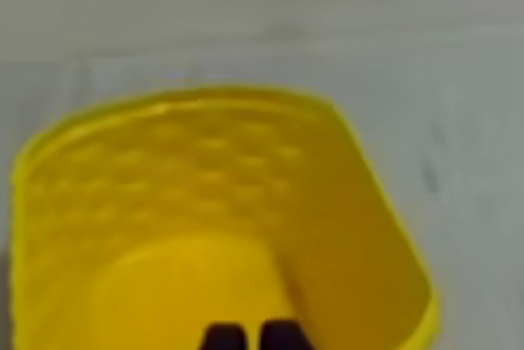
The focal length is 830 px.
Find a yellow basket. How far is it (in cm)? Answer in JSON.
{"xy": [204, 215], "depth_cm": 54.0}
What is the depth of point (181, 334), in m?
0.494
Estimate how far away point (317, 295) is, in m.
0.500
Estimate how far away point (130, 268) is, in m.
0.531
